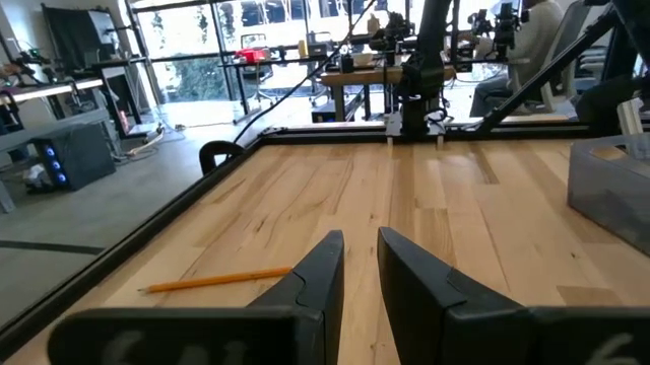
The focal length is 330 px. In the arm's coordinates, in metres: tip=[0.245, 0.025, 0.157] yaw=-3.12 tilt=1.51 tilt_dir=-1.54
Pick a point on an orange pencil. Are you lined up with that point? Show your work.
Orange pencil: at (219, 279)
Spot straight below the gripper: below the picture
Offset right in the picture ≈ -0.143 m
Offset up in the picture ≈ 0.197 m
Picture right, in the arm's axes = (cos(yaw), sin(yaw)) = (cos(-3.12), sin(-3.12)) = (-1.000, -0.022)
Picture up, in the arm's axes = (-sin(yaw), cos(yaw)) = (0.022, -1.000)
Move = offset right × picture right + offset up × picture up = -0.143 × (-1.000, -0.022) + 0.197 × (0.022, -1.000) = (0.147, -0.194) m
Target = tip + move = (0.245, 0.025) + (0.147, -0.194) = (0.392, -0.169) m
Distance to move = √(0.147² + (-0.194)²) = 0.243 m
Lined up (within 0.02 m)? 0.243 ≥ 0.02, so no
